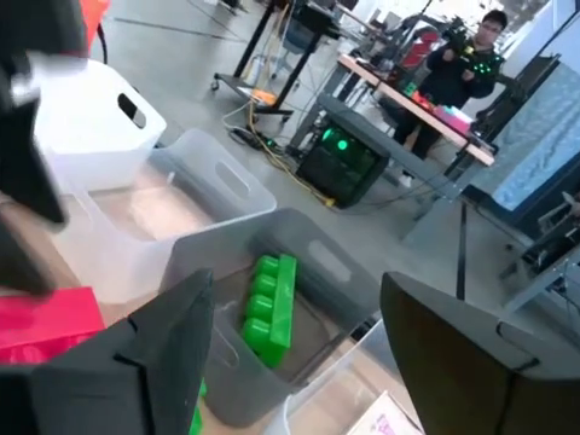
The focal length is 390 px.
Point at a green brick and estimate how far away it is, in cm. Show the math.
Pixel: (268, 307)
Edge pixels: (244, 309), (291, 312)
Size in pixels = √((291 − 244)² + (312 − 309)²) = 47 px
Actual size ≈ 4.4 cm
Depth = focal length × actual size ÷ size in pixels = 390 × 4.4 ÷ 47 = 36.5 cm
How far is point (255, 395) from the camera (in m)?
0.265
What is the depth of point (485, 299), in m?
2.985
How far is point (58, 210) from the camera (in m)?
0.240
